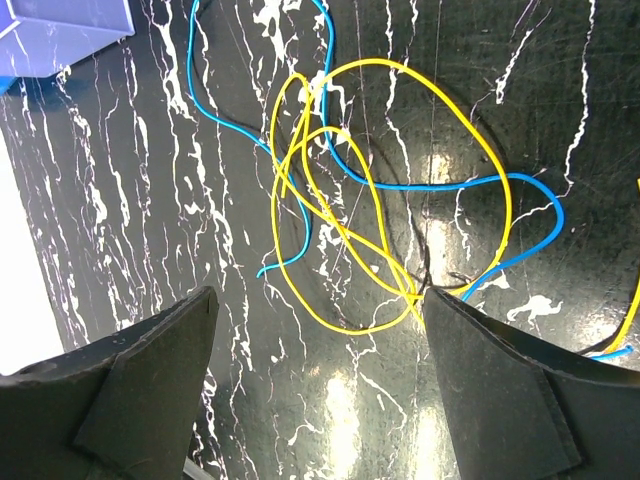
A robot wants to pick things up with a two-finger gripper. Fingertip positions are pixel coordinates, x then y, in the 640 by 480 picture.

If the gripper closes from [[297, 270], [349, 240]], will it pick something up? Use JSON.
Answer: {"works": false, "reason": "misses"}

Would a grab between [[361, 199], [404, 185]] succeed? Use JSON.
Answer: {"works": true}

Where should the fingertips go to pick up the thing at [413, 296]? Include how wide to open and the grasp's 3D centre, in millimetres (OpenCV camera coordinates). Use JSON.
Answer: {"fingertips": [[366, 223], [411, 204]], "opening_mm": 28, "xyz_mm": [32, -15, 199]}

